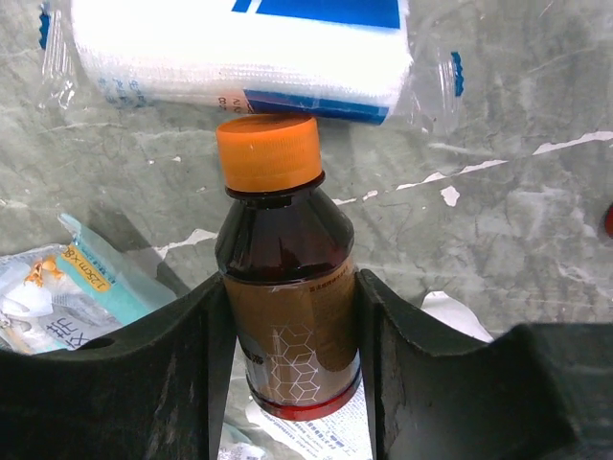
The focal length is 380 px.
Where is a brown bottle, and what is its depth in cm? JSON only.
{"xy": [283, 246], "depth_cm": 10.3}
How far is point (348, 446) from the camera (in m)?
0.19
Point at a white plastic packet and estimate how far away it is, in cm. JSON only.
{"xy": [348, 59], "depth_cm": 9.3}
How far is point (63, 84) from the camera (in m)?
0.12
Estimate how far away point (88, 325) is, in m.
0.14
